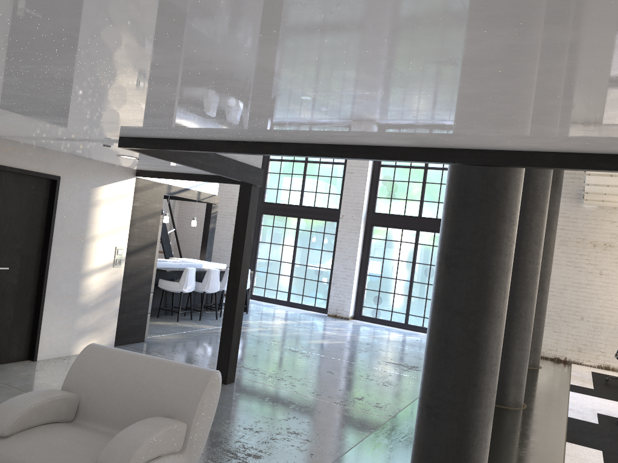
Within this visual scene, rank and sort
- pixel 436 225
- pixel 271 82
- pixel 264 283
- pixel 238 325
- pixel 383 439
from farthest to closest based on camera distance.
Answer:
pixel 264 283
pixel 436 225
pixel 238 325
pixel 383 439
pixel 271 82

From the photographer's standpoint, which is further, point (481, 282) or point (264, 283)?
point (264, 283)

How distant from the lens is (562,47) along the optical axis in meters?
1.47

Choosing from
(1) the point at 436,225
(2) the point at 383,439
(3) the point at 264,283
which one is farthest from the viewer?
(3) the point at 264,283

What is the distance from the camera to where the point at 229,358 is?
229 inches

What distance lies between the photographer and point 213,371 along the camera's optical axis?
11.0 ft

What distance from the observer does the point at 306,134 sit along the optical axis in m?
3.12

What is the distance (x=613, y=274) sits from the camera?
9.86 m

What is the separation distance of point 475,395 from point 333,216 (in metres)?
9.30

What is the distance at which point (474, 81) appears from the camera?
1837 millimetres

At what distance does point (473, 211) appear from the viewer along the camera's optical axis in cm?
364

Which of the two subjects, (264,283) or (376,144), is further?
(264,283)

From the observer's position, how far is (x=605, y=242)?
32.6 ft

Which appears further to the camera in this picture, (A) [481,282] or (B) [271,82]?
(A) [481,282]

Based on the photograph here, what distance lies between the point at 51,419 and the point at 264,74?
7.97 feet

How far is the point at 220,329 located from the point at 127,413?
5756 mm

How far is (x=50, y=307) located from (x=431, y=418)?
14.1ft

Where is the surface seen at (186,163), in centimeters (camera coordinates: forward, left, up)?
(482, 110, 69)

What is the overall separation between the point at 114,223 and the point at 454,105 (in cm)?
531

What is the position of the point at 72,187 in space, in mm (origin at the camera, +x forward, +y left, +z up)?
(5961, 2632, 586)

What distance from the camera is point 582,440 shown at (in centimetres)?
545

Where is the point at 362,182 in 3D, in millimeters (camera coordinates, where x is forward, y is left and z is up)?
(12198, -1217, 1310)

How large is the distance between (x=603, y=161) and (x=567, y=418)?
15.0 feet
